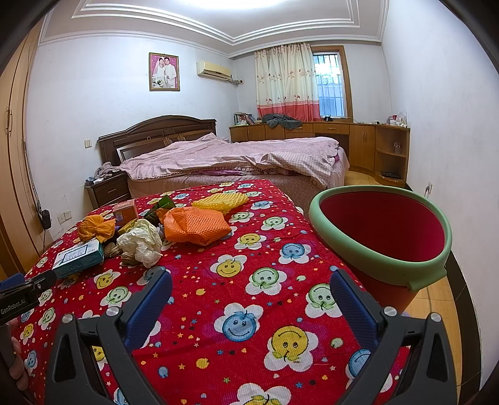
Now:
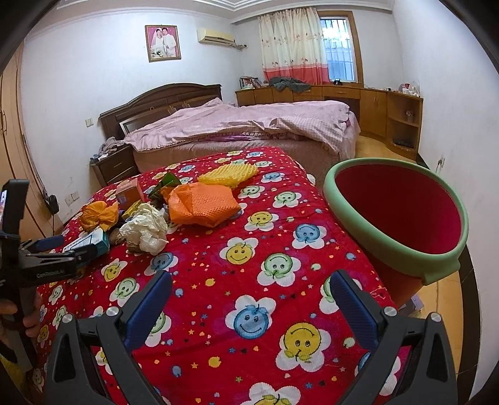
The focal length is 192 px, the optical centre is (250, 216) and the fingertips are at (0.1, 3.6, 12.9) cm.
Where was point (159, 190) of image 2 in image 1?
[155, 211]
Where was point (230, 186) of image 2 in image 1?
[222, 211]
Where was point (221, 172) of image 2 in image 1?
[214, 199]
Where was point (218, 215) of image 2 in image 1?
[210, 234]
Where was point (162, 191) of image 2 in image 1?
[157, 212]
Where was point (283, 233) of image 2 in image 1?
[270, 251]
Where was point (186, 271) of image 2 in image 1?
[178, 282]
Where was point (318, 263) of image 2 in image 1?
[303, 275]
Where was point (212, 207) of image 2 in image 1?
[205, 227]
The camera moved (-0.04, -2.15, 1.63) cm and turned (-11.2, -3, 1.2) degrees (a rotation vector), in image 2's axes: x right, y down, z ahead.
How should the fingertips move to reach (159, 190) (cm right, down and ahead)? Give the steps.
In image 1: (155, 211)
Lens distortion: too large to triangulate
Estimated depth ≈ 28.6 cm
Right of the camera ≈ -14.7 cm
Down from the camera ≈ -4.3 cm
From the fingertips = (right, down, depth) - fingertips = (-14.7, -4.3, 28.6) - (0.1, 3.6, 12.9) = (-14.8, -7.9, 15.7) cm
Between the fingers? no
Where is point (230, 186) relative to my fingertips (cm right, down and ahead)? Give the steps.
In image 1: (222, 211)
Lens distortion: too large to triangulate
Estimated depth ≈ 28.8 cm
Right of the camera = (x - centre x) · depth / focal length = (230 - 250) · 28.8 / 192 = -3.0 cm
Down from the camera = (y - centre y) · depth / focal length = (186 - 216) · 28.8 / 192 = -4.5 cm
From the fingertips = (right, down, depth) - fingertips = (-3.0, -4.5, 28.8) - (0.1, 3.6, 12.9) = (-3.1, -8.1, 15.9) cm
Between the fingers? no
